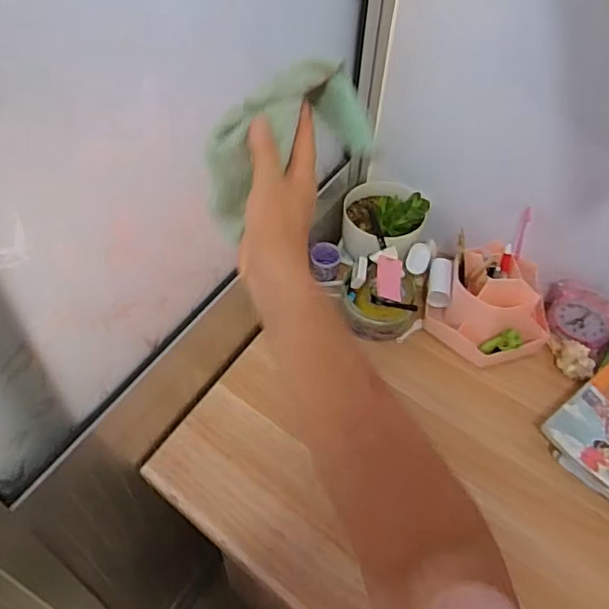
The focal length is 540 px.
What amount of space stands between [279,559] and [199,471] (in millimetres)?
145

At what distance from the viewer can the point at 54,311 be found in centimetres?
48.3

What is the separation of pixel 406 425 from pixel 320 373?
0.07 meters

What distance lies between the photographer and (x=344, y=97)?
77.4cm

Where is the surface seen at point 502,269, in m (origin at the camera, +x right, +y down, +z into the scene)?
(0.293, -0.060, 0.854)

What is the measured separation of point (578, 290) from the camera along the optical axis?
86.7cm

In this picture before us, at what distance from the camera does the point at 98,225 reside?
1.544 feet

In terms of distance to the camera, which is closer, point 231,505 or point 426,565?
point 426,565

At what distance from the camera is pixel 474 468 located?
2.629 feet

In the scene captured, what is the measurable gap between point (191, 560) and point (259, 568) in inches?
25.20

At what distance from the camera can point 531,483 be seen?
79.2 cm

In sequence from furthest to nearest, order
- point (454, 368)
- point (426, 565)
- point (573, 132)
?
point (454, 368) → point (573, 132) → point (426, 565)

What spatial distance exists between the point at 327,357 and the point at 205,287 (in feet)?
1.03

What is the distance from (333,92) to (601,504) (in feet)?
2.08

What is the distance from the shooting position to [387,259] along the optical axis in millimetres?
847

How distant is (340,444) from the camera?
0.40m

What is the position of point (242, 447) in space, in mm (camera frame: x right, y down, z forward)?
(-92, 192, 811)

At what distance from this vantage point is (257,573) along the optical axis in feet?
2.33

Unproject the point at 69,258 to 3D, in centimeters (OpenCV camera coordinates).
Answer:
(-20.8, -4.2, 46.3)

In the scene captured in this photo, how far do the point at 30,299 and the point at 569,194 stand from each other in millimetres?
695

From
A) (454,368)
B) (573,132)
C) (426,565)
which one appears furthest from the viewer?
(454,368)

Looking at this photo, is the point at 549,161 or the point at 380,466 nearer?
the point at 380,466

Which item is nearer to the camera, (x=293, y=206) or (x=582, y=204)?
(x=293, y=206)
